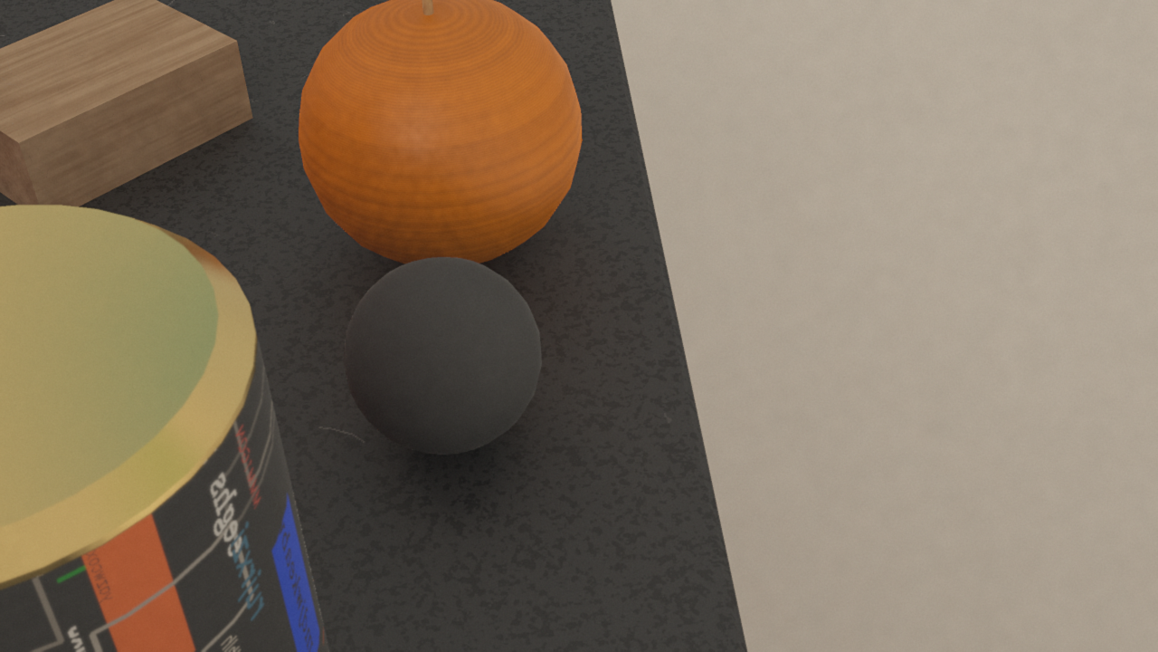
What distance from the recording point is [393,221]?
0.34 meters

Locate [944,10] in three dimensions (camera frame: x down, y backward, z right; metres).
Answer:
(-0.418, -1.907, 0.484)

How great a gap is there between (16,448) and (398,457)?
0.16 m

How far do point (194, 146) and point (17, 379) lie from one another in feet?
0.84

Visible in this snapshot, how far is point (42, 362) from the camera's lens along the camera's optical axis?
17.8cm

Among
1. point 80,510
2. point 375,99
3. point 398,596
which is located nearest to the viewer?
point 80,510

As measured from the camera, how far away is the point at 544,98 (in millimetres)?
340

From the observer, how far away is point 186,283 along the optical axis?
0.19 m

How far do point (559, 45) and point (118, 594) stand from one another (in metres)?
0.32

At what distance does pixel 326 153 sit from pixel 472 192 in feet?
0.12

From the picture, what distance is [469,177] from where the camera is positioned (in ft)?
1.09

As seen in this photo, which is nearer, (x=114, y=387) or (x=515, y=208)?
(x=114, y=387)

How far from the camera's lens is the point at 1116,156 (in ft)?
5.34

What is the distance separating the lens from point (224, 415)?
174 mm

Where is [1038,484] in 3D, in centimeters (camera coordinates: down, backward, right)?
(13.6, -124.2, 39.7)

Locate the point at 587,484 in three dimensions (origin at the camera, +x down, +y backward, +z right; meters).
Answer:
(0.034, -0.311, 0.002)

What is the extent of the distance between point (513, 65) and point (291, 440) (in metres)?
0.10

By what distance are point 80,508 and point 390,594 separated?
0.14 meters

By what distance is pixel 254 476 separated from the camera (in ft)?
0.60

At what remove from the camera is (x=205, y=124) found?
421 millimetres

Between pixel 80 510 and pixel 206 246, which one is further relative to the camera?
pixel 206 246

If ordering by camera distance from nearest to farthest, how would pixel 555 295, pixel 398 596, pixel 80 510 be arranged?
pixel 80 510 → pixel 398 596 → pixel 555 295

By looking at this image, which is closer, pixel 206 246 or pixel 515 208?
pixel 515 208
